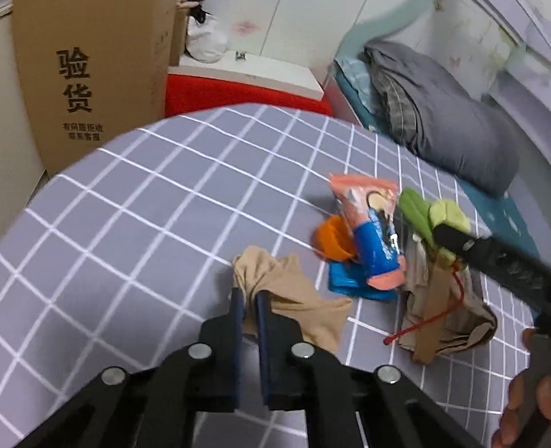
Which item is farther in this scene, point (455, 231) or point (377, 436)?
point (455, 231)

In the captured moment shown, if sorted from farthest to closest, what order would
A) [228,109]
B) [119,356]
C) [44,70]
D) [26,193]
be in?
[26,193] > [44,70] > [228,109] > [119,356]

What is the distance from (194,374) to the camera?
0.07 metres

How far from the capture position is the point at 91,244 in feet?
0.44

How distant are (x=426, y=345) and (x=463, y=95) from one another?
4.442ft

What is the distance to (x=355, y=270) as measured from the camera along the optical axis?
177 millimetres

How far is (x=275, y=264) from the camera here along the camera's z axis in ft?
0.46

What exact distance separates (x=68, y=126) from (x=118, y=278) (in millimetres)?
838

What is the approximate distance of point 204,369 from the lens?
7.1cm

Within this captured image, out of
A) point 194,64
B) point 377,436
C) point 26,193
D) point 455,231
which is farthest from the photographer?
point 194,64

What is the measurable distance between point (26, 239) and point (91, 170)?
6.9cm

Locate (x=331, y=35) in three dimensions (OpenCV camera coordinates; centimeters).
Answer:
(30.2, -93.0, 114.1)

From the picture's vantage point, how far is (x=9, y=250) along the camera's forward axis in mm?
109

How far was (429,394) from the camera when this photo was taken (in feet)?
0.47

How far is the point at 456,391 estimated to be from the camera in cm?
15.0

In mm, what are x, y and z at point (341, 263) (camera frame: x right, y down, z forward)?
(44, 26, 180)

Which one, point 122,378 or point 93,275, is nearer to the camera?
point 122,378

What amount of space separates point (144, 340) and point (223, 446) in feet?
0.22

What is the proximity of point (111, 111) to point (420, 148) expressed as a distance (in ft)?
3.40

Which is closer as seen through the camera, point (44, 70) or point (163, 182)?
point (163, 182)

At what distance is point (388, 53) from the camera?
41.02 inches

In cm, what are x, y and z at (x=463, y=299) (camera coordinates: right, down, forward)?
(14.0, 5.4, 16.6)

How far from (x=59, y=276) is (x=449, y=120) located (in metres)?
1.15
